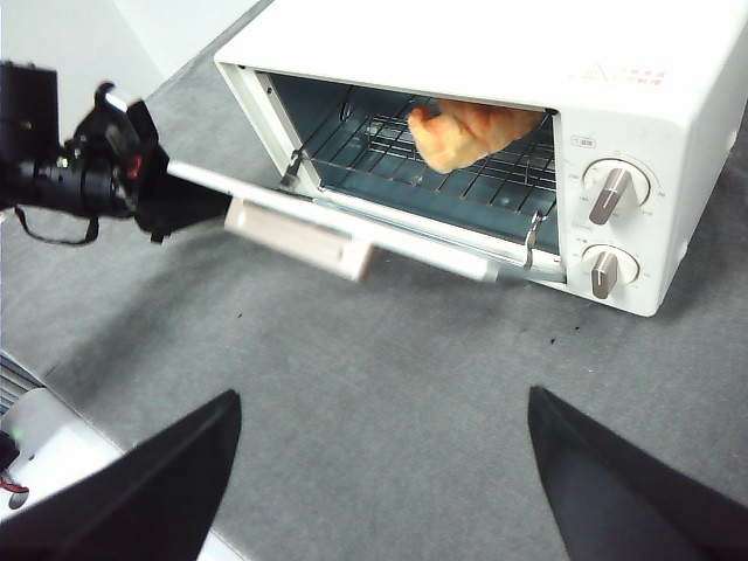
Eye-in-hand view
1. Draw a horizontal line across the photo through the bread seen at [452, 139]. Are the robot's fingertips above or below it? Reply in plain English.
The robot's fingertips appear below the bread seen at [452, 139] in the photo.
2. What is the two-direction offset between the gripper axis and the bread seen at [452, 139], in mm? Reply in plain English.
The alignment correction needed for the bread seen at [452, 139] in the tool frame is 47 mm right and 30 mm up.
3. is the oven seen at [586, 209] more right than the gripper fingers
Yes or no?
Yes.
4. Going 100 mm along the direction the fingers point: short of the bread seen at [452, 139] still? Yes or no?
Yes.
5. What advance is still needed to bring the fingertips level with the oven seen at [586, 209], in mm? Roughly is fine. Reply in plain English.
218 mm forward.
